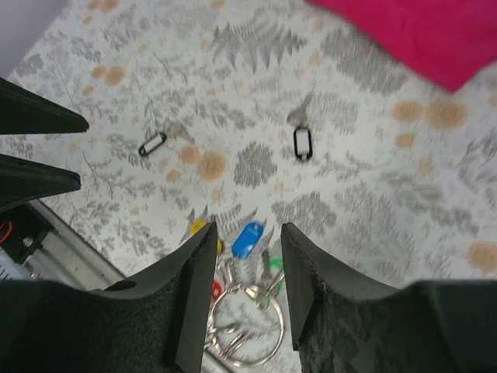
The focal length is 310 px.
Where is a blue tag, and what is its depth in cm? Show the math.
Pixel: (247, 240)
Edges: (236, 256), (259, 223)
Span in the image = √((259 - 236)² + (256 - 223)²) = 40 px
Real span ≈ 4.7 cm
Depth = focal length × real span / span in the image = 310 × 4.7 / 40 = 36.4 cm
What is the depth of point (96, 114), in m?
0.496
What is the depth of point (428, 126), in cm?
34.7
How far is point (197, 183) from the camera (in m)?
0.405
